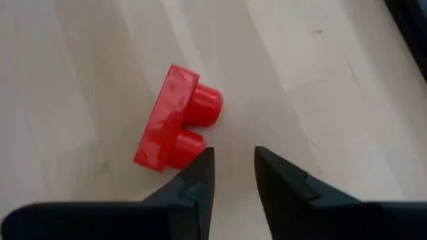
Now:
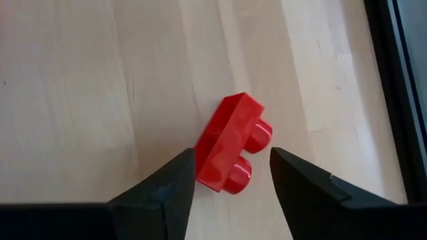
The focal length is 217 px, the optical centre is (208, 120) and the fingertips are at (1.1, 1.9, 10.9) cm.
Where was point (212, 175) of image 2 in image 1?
[149, 154]
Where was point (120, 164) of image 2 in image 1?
[87, 160]
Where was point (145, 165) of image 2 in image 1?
[110, 157]
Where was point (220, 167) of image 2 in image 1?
[156, 142]
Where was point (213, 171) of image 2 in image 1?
[150, 148]
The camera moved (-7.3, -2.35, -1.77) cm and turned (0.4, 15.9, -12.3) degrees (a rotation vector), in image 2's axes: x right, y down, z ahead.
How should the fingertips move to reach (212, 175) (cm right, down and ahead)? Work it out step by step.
Match in image 1: (149, 154)
Lens distortion: small
With the camera's turn undone = (149, 154) rotated by (-0.4, -15.9, 12.3) degrees = (70, 138)
Shift in x = 70 - 212 = -142 px
Pixels from centre = 70 - 208 = -138 px
Depth = (focal length * move right - pixels from centre * move ahead) / shift = (217 * (-7.3) - (-138) * (-1.77)) / (-142) = (-1584.1 - 244.26) / (-142) = -1828.36 / (-142) = 12.9 cm
Right of the camera = (x - centre x) * depth / focal length = (212 - 208) * 12.9 / 217 = 0.2 cm
Down from the camera = (y - centre y) * depth / focal length = (175 - 120) * 12.9 / 217 = 3.3 cm
Offset = (right, down, depth) - fingertips = (0.2, 3.3, 12.9) - (1.1, 1.9, 10.9) = (-0.9, 1.4, 2.0) cm
If I closed now, would that point be between the fingertips? no
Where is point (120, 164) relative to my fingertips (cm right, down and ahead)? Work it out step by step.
Match in image 1: (87, 160)
Lens distortion: small
With the camera's turn undone = (87, 160) rotated by (-0.4, -15.9, 12.3) degrees = (-17, 131)
Shift in x = -17 - 120 = -137 px
Pixels from centre = -17 - 208 = -225 px
Depth = (focal length * move right - pixels from centre * move ahead) / shift = (217 * (-7.3) - (-225) * (-1.77)) / (-137) = (-1584.1 - 398.25) / (-137) = -1982.35 / (-137) = 14.5 cm
Right of the camera = (x - centre x) * depth / focal length = (120 - 208) * 14.5 / 217 = -5.9 cm
Down from the camera = (y - centre y) * depth / focal length = (164 - 120) * 14.5 / 217 = 2.9 cm
Offset = (right, down, depth) - fingertips = (-5.9, 2.9, 14.5) - (1.1, 1.9, 10.9) = (-7.0, 1.0, 3.6) cm
If I closed now, would that point be between the fingertips? no
